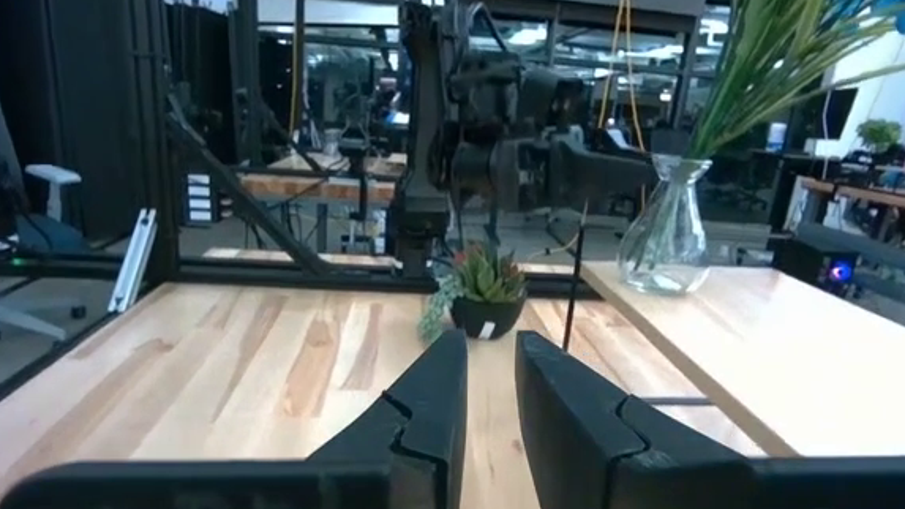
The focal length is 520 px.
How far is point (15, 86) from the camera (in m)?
2.69
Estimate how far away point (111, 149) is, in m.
3.02
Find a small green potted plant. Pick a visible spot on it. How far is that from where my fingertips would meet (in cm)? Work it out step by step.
Where the fingertips would meet: pixel (504, 358), depth ≈ 10.9 cm
Small green potted plant: pixel (482, 290), depth ≈ 59.7 cm
Forward = object depth − fingertip depth = 59.7 − 10.9 = 48.8 cm
Right of the fingertips ≈ 2.2 cm
Down from the fingertips ≈ 0.5 cm
Straight-line distance = √(forward² + right² + down²) = √(48.8² + 2.2² + 0.5²) = 48.9 cm
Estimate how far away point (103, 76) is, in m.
2.91
